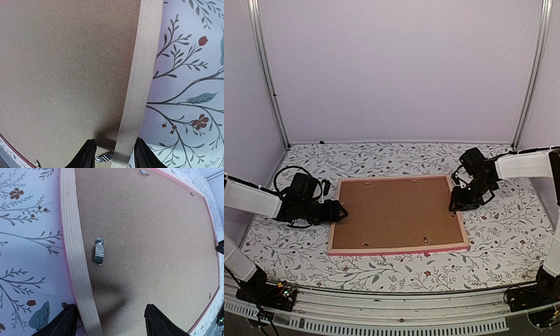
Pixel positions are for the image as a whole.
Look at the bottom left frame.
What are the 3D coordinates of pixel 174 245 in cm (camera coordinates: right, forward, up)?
(9.4, 16.0, 0.7)

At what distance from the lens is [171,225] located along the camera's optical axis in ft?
0.54

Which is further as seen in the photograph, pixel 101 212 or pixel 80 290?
pixel 101 212

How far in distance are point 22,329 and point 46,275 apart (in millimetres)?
60

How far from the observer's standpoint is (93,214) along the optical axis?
4.43 inches

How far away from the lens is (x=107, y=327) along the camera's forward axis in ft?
0.34

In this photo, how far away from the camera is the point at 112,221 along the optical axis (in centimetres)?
12.0

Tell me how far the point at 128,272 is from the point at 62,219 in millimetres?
81

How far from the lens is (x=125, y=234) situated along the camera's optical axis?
0.410 ft

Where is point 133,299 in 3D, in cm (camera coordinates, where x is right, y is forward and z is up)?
(2.4, 11.9, -5.3)

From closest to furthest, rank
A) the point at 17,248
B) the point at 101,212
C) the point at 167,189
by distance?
the point at 17,248 → the point at 101,212 → the point at 167,189

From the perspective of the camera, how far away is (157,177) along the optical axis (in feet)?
0.56

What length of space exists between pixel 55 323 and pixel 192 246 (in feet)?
0.77

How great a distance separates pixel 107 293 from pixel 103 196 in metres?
0.10

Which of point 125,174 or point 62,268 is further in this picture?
point 125,174

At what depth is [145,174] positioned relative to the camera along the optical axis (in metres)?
0.16

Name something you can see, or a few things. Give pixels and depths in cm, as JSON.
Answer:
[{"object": "metal clip", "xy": [99, 250], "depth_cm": 10.7}]

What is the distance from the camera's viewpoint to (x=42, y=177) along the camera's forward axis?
0.310 ft
